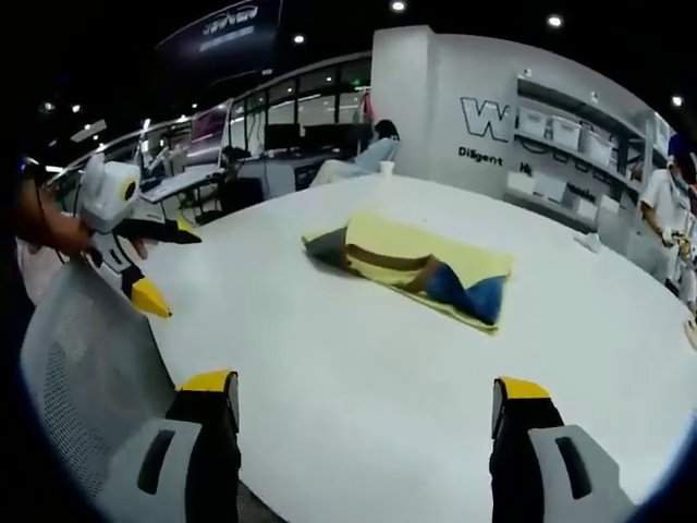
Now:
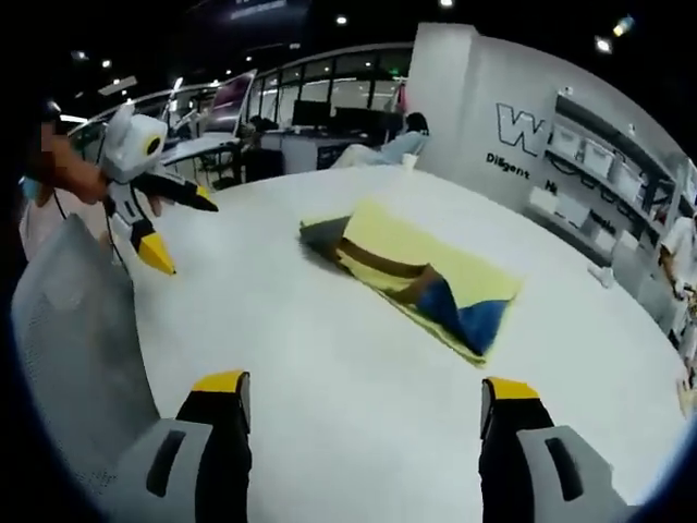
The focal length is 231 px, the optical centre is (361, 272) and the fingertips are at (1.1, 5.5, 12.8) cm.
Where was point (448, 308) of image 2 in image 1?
[456, 290]
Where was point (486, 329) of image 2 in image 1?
[492, 301]
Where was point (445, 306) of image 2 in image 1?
[453, 288]
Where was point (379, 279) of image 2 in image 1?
[389, 276]
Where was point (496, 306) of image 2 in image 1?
[496, 282]
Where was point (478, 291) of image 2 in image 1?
[479, 271]
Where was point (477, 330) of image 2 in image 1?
[485, 304]
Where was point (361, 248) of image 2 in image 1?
[367, 251]
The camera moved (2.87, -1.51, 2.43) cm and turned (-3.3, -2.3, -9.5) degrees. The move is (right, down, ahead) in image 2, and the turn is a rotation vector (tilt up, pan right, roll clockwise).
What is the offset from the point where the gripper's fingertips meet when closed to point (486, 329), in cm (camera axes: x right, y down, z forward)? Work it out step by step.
Same point in image 1: (492, 301)
Lens distortion: large, but it has little effect on this depth
Without the rotation = (492, 301) rotated by (3.3, 2.3, 9.5) degrees = (498, 310)
Shift in y = 310 - 329 = -19 px
Pixels from centre = 310 - 272 = 38 px
Depth = (focal length * move down - pixels from centre * move ahead) / shift = (231 * (-1.51) - 38 * 2.43) / (-19) = (-348.81 - 92.34) / (-19) = -441.15 / (-19) = 23.2 cm
Right of the camera ~ 14.4 cm
Down from the camera ~ 6.6 cm
From the fingertips = (right, down, depth) - fingertips = (14.4, 6.6, 23.2) - (1.1, 5.5, 12.8) = (13.3, 1.1, 10.4) cm
Between the fingers? no
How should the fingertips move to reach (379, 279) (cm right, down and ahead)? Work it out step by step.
Same point in image 1: (389, 276)
Lens distortion: small
Without the rotation = (389, 276) rotated by (3.3, 2.3, 9.5) degrees = (398, 268)
Shift in x = 398 - 379 = 19 px
Pixels from centre = 398 - 361 = 37 px
Depth = (focal length * move right - pixels from centre * move ahead) / shift = (231 * 2.87 - 37 * 2.43) / 19 = (662.97 - 89.91) / 19 = 573.06 / 19 = 30.2 cm
Right of the camera = (x - centre x) * depth / focal length = (379 - 361) * 30.2 / 231 = 2.4 cm
Down from the camera = (y - centre y) * depth / focal length = (279 - 272) * 30.2 / 231 = 0.9 cm
From the fingertips = (right, down, depth) - fingertips = (2.4, 0.9, 30.2) - (1.1, 5.5, 12.8) = (1.3, -4.6, 17.4) cm
Between the fingers? no
